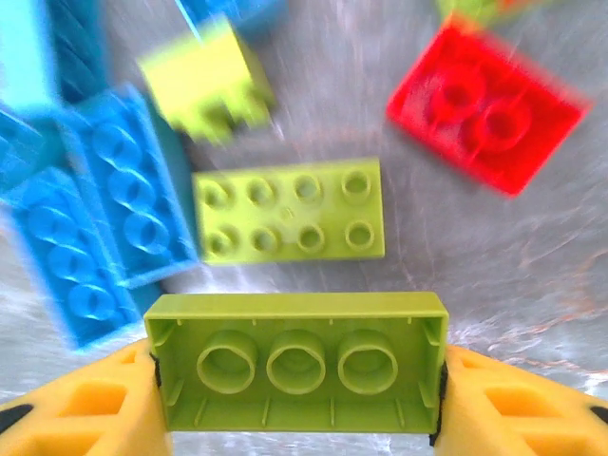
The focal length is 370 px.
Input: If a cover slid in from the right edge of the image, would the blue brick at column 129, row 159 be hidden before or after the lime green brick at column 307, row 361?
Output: After
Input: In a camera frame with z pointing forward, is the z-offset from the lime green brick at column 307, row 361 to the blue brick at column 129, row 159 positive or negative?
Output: Positive
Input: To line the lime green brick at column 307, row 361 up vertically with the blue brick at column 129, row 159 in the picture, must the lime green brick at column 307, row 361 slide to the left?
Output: Yes
